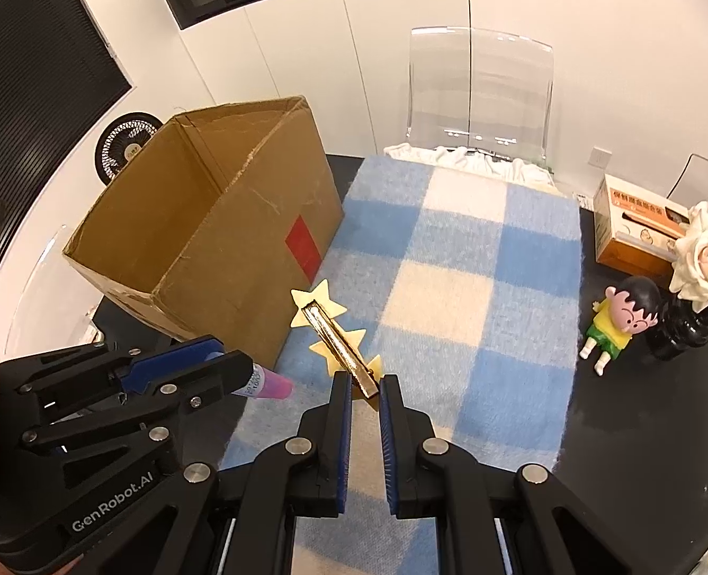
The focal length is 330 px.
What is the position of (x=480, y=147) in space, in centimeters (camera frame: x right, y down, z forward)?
(41.2, -46.3, 94.6)

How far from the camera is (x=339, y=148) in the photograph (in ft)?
5.020

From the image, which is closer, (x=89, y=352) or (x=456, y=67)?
(x=89, y=352)

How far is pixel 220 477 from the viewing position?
2.67 inches

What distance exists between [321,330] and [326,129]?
5.011ft

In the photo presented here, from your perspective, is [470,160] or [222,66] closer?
[470,160]

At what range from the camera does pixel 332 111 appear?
1324 mm

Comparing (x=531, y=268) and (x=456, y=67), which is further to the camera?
(x=456, y=67)

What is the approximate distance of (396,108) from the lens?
1.205 m

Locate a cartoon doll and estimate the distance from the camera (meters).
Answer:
(619, 320), 0.294 meters

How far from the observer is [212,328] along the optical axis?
28.8 cm

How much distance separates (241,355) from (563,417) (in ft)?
1.210

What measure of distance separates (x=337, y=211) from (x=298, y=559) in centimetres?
49.0

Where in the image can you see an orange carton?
[635,224]

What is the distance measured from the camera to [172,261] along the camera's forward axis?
0.516 metres

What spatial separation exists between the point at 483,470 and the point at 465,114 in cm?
129.2

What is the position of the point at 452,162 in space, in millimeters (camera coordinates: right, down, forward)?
(300, -385, 920)

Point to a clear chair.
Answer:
[482, 87]

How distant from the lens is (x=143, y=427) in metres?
0.089

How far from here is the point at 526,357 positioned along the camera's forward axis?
358mm
